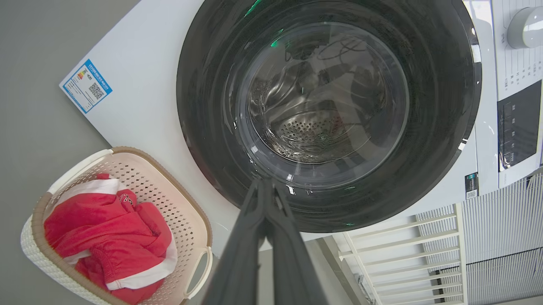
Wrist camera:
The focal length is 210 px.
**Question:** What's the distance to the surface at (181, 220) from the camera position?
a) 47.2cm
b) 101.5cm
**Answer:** a)

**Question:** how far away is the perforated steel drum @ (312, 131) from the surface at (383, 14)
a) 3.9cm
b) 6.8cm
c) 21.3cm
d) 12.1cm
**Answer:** c)

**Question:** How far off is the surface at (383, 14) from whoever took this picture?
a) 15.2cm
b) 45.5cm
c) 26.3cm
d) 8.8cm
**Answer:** c)

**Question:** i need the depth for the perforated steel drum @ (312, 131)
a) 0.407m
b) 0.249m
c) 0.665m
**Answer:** a)

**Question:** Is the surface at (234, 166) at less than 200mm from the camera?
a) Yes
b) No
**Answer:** b)

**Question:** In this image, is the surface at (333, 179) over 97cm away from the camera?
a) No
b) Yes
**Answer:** a)

